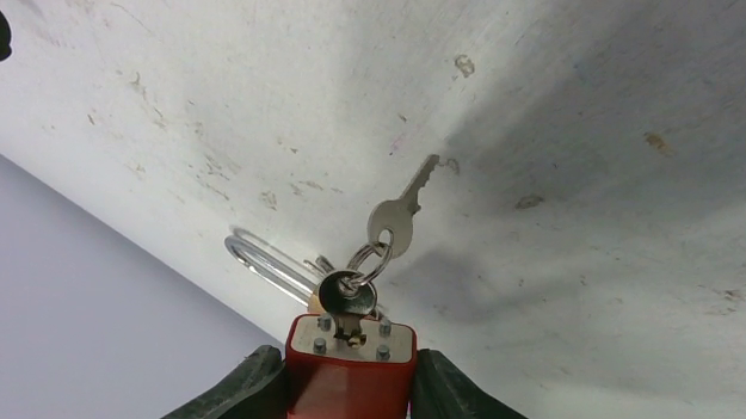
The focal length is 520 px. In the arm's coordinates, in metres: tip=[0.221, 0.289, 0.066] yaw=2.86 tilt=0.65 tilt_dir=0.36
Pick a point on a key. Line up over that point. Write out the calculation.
Key: at (346, 307)
Where the gripper would land: (441, 198)
Offset right in the image ~ -0.004 m
Offset up in the image ~ 0.015 m (measured in the arm's xy plane; from this camera angle, the point appears below the landing spot)
Image right, in the arm's axes = (cos(yaw), sin(yaw)) = (cos(2.86), sin(2.86)) = (-0.961, 0.278)
Image up, in the arm's axes = (-sin(yaw), cos(yaw)) = (-0.278, -0.961)
Move = offset right * image right + offset up * image up = -0.004 * (-0.961, 0.278) + 0.015 * (-0.278, -0.961) = (0.000, -0.016) m
Target = tip + move = (0.221, 0.289) + (0.000, -0.016) = (0.221, 0.273) m
Length of the move = sqrt(0.000**2 + (-0.016)**2) = 0.016 m
Lined up to begin with (within 0.02 m)? 0.016 < 0.02, so yes
